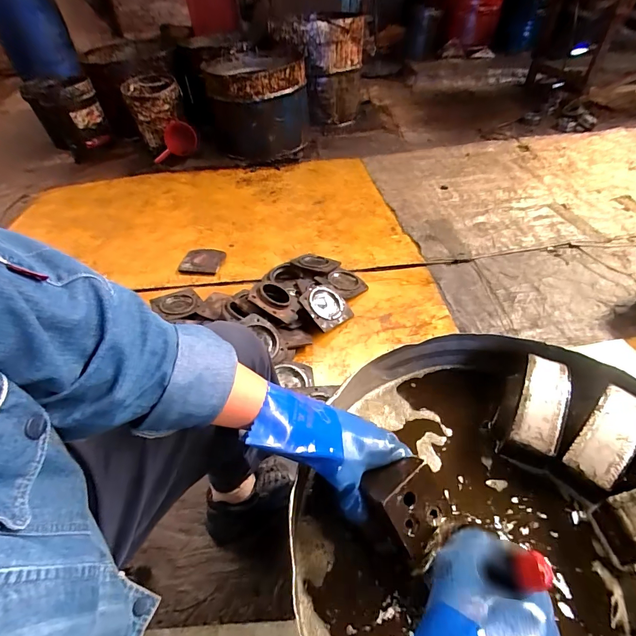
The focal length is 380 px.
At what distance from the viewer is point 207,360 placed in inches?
14.54

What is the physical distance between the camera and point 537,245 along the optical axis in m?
1.481

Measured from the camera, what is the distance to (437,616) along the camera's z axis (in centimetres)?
25.8

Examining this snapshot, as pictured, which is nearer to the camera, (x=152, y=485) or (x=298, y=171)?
(x=152, y=485)

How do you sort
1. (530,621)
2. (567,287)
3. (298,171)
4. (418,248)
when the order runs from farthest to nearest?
(298,171) > (418,248) > (567,287) > (530,621)

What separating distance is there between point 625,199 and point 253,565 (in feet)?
7.136

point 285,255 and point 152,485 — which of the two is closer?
point 152,485

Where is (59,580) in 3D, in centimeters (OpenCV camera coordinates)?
(-16.3, 16.6, 24.1)

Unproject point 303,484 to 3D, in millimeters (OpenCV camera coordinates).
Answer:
(-21, 237, 538)

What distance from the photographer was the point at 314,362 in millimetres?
1101

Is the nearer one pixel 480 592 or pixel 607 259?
pixel 480 592

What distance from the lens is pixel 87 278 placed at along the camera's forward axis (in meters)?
0.296

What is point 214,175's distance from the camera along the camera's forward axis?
2300 mm

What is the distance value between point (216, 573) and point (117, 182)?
2.450m

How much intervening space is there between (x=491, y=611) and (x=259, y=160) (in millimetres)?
2668

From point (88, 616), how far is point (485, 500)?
0.468 metres

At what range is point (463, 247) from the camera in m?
1.481

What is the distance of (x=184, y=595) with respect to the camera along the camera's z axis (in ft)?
2.313

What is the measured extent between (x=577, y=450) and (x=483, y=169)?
6.339 feet

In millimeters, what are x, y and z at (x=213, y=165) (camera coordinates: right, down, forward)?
(-699, -1024, 2517)

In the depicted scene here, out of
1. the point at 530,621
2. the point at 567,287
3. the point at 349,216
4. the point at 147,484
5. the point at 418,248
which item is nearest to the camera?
the point at 530,621

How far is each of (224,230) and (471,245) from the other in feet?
3.506

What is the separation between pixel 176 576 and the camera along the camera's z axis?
728 millimetres
